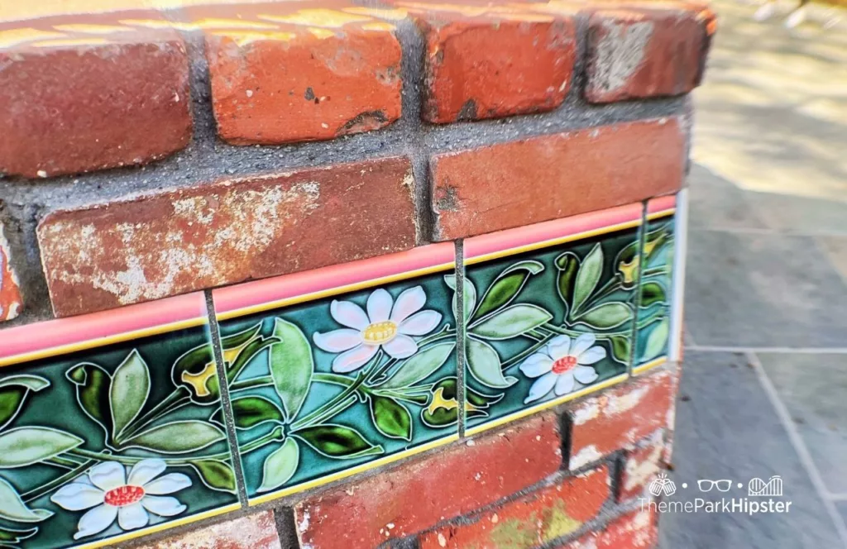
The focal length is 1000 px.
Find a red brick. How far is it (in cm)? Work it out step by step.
Pixel: (226, 234)
Endpoints: (45, 267), (412, 201)
Size in the image = sqrt((412 - 45)^2 + (267 - 201)^2) = 373 px
Actual size: about 18.9 cm
Distance = focal length * actual size / size in the image = 1000 * 18.9 / 373 = 50.7 cm
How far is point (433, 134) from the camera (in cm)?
54.3
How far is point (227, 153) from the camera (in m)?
0.503
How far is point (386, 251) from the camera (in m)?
0.552
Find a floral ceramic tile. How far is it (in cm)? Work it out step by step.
Pixel: (341, 369)
Endpoints: (239, 450), (452, 279)
Size in the image = sqrt((452 - 239)^2 + (450 - 279)^2) = 273 px
Actual size: about 15.6 cm
Distance = focal length * actual size / size in the image = 1000 * 15.6 / 273 = 57.1 cm
